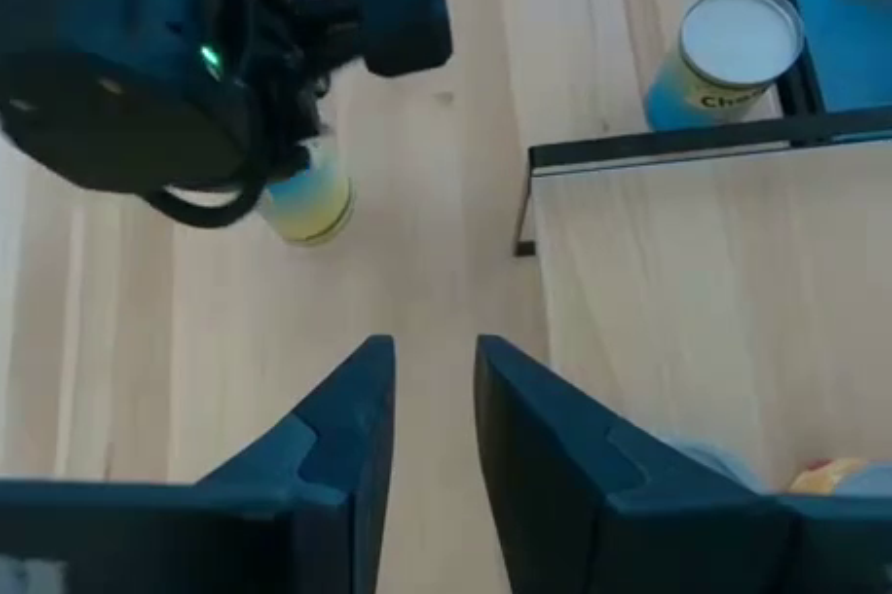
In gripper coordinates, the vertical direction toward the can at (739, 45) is up.
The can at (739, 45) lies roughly 14.6 in from the fingertips.
